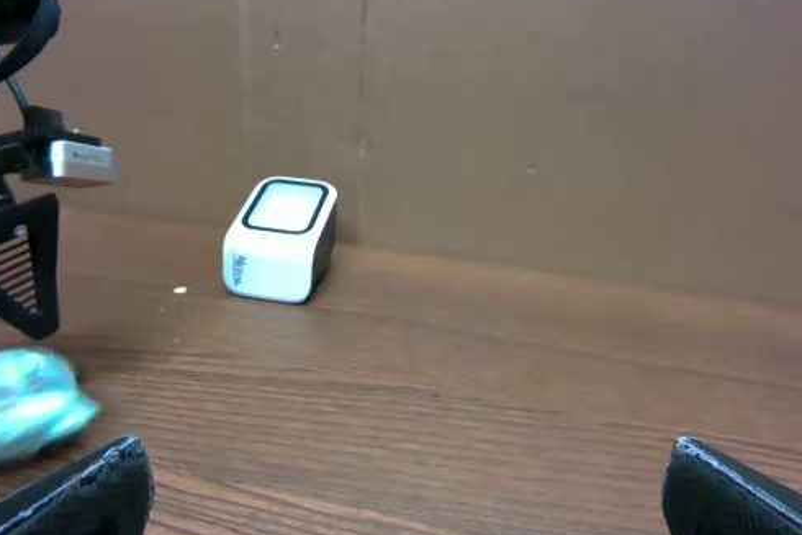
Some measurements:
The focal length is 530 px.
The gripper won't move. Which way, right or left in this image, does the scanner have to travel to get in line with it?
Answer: Right
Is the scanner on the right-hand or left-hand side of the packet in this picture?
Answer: Right
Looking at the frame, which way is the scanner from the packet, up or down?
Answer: Up
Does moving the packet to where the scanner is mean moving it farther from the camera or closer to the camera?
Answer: Farther
